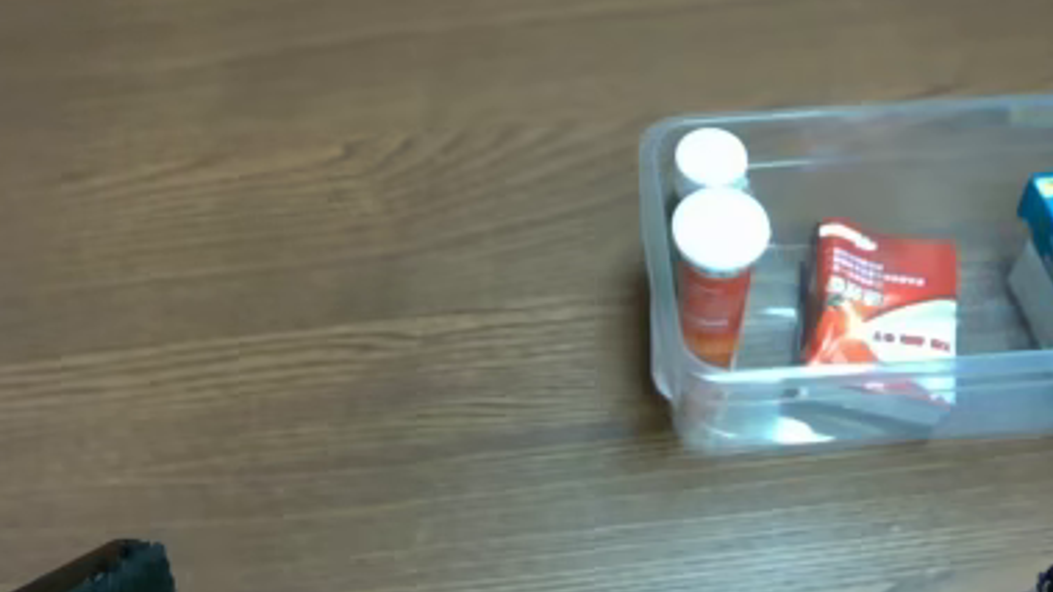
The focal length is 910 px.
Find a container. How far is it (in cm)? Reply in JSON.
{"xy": [912, 165], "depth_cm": 43.5}
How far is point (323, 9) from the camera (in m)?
0.587
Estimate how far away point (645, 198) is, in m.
0.383
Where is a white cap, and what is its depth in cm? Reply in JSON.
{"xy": [720, 232], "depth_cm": 32.1}
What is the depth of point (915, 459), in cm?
42.2
